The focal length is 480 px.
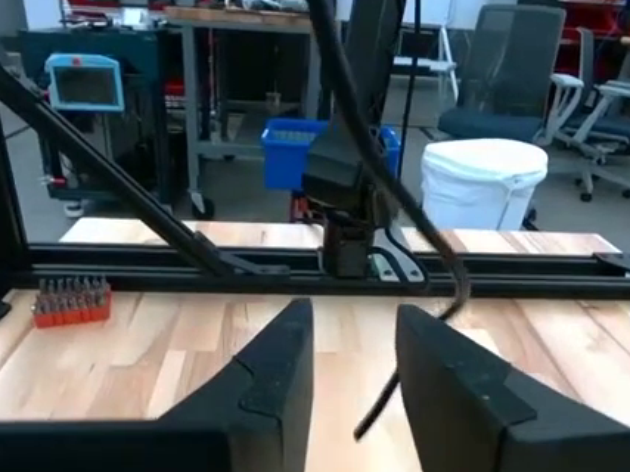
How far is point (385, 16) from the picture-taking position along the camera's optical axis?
0.426 m

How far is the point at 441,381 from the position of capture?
0.079m

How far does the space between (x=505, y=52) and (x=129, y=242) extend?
270.9cm

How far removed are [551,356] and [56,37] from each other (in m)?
2.277

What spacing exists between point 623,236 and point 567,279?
2511mm

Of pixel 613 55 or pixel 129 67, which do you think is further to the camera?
pixel 613 55

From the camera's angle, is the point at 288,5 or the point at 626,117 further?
the point at 626,117

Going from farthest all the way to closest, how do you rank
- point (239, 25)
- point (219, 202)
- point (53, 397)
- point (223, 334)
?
point (219, 202) > point (239, 25) > point (223, 334) > point (53, 397)

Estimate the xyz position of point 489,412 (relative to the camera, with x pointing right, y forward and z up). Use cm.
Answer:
(2.3, 6.4, -2.4)

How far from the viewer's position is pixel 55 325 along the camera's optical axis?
0.445 metres

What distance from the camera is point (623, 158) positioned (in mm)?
4021

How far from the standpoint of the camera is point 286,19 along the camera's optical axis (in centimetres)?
201.2

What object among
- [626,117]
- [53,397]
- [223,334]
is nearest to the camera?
[53,397]

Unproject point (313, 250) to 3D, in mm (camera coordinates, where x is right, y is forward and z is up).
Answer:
(-2, 575, -17)

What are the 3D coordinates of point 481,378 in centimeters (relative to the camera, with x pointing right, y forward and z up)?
(2.4, 7.0, -2.1)

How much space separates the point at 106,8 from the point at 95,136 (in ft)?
1.929

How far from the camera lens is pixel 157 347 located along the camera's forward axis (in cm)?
42.7

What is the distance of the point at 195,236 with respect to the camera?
0.496 meters

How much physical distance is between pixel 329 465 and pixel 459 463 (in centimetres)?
28.3

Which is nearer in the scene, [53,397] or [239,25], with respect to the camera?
[53,397]

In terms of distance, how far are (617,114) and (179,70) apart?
2.968 metres

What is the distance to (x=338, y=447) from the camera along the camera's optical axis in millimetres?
340

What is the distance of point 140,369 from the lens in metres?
0.400
